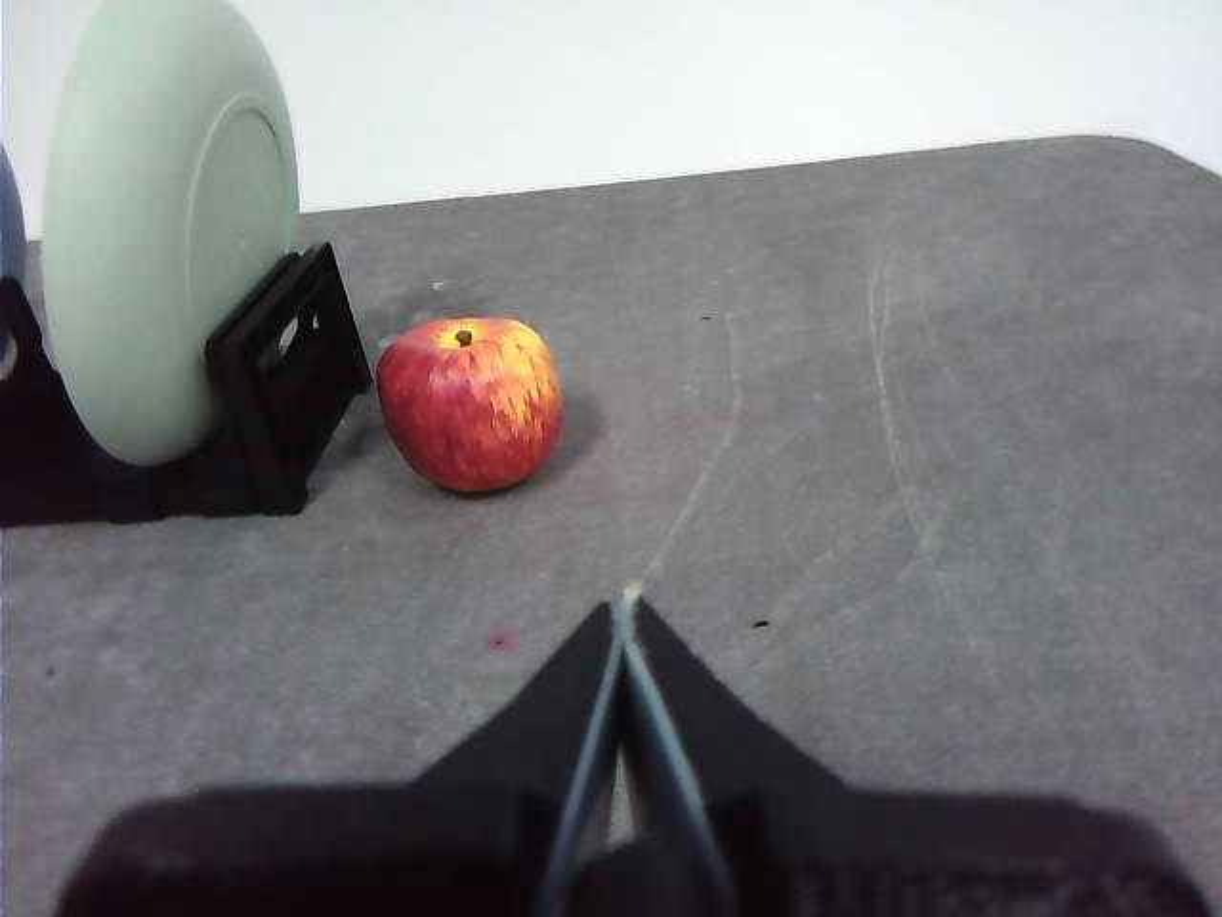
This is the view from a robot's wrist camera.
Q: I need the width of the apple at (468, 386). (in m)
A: 0.073 m
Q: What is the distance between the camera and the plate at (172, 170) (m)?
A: 0.296 m
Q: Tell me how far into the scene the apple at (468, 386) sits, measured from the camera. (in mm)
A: 331 mm
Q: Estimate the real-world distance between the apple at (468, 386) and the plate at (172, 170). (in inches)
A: 4.8 in
